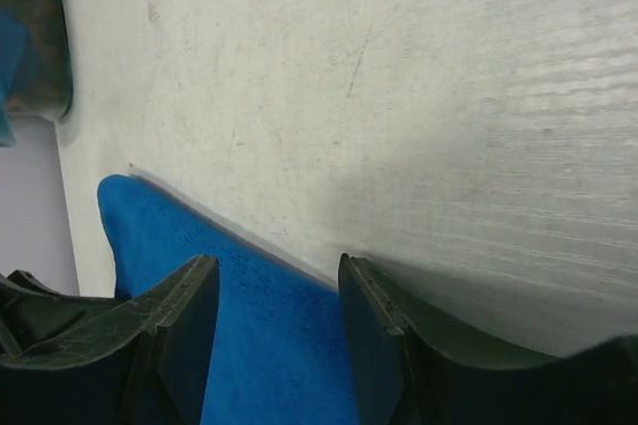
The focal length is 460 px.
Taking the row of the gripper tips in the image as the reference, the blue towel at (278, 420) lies below it.
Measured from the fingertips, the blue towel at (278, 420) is 92 mm away.
